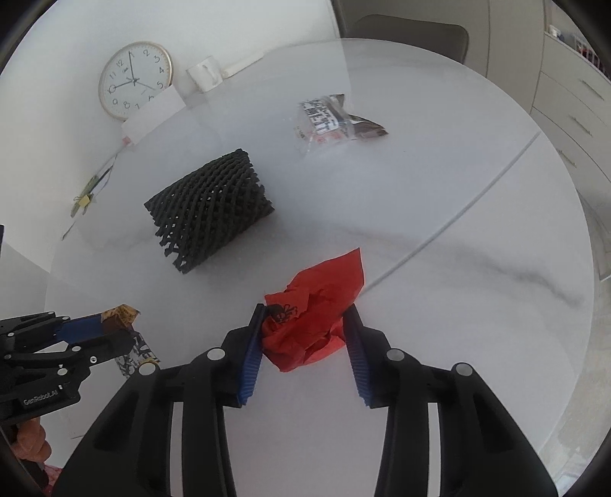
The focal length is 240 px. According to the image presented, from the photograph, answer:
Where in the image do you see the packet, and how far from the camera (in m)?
[122,315], 0.131 m

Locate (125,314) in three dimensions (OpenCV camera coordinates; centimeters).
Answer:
(-13.2, 4.7, 13.3)

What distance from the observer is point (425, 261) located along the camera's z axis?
0.550 feet

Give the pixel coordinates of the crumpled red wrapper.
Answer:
[316,301]

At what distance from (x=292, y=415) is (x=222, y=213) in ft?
0.54

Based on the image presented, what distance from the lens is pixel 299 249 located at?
0.663 feet

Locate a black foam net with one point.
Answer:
(210, 206)

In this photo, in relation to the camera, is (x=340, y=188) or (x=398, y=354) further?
(x=340, y=188)

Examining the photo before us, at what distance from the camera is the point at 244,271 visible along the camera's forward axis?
0.677 ft

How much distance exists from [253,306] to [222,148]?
0.25 metres

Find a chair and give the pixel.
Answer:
(404, 34)

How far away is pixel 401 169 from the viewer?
21.4 centimetres

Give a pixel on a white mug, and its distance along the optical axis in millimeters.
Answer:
(204, 72), 467 millimeters

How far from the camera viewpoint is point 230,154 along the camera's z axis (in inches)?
8.89

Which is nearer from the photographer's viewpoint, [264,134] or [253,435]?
[253,435]

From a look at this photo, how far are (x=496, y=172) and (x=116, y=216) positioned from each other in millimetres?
590

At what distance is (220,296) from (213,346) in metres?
0.04

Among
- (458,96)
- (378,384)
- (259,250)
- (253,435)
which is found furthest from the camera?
(458,96)

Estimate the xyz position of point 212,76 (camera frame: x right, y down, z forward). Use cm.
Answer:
(-25.8, -48.7, 48.6)

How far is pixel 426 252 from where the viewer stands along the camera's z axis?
0.558 feet

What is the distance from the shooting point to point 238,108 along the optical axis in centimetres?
38.2

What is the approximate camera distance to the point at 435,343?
5.44 inches

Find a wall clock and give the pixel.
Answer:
(133, 80)
